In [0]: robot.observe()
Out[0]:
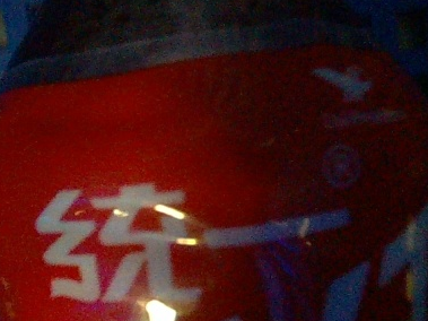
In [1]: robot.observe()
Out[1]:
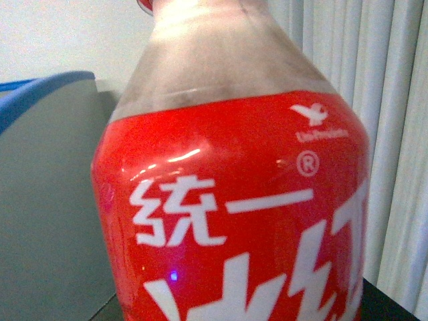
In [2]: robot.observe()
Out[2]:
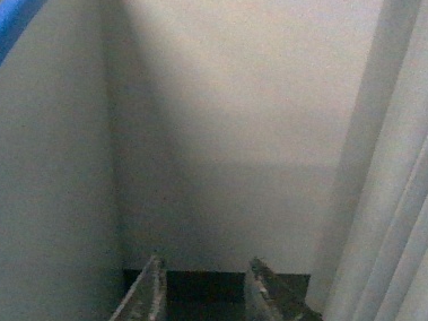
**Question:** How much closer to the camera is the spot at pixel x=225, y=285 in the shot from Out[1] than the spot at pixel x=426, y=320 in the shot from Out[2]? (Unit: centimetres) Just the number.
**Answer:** 48.2

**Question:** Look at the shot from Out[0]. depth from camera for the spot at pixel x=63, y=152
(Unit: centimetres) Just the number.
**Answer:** 5.6

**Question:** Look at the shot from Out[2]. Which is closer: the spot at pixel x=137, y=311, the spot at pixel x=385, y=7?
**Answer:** spot at pixel x=137, y=311

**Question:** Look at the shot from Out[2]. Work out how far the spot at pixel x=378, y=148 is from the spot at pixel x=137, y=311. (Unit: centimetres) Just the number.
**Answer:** 60.6

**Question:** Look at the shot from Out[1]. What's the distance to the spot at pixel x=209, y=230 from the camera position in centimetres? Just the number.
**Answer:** 5.7

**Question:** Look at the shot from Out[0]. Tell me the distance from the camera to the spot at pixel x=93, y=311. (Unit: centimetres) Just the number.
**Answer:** 5.6

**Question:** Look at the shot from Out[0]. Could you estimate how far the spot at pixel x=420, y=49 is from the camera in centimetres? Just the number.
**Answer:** 11.1

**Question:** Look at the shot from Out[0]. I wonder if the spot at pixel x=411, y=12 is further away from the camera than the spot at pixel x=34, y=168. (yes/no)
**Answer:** yes

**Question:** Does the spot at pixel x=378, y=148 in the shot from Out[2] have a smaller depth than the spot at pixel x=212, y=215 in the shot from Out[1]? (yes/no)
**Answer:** no

